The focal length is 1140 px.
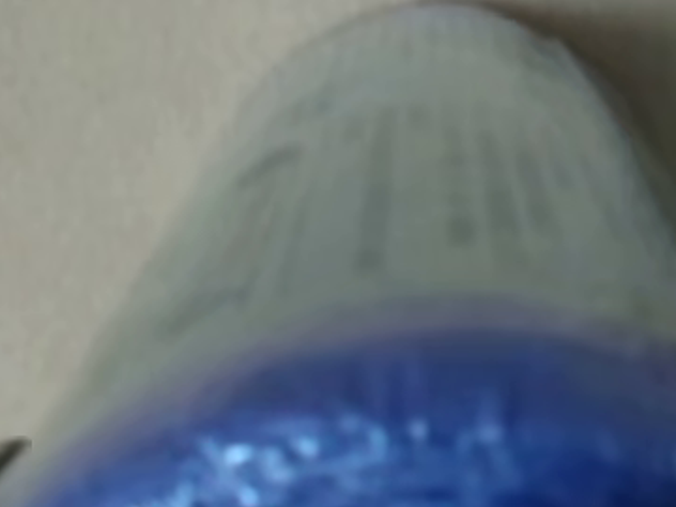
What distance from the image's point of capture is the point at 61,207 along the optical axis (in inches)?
7.11

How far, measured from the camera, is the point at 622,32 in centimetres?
17.1

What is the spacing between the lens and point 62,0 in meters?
0.172

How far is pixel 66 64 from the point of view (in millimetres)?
174

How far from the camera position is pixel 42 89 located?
0.175 m

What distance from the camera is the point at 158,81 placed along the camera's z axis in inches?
6.86

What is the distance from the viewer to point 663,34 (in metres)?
0.171

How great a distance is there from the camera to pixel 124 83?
17.4 centimetres
